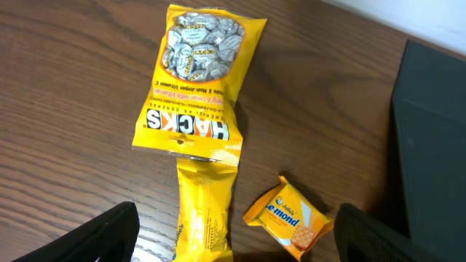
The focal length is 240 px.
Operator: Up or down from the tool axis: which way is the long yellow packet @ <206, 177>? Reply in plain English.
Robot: In the end effector's frame, pointing straight at the long yellow packet @ <206, 177> requires the gripper to move down.
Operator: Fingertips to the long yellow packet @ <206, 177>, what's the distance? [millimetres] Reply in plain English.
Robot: Straight-line range from the fingertips to the long yellow packet @ <206, 177>: 139 mm.
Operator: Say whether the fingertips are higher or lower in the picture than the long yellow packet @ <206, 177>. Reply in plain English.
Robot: The fingertips are lower in the picture.
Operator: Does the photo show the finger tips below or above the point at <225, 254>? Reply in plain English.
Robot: The finger tips appear above the point at <225, 254> in the photo.
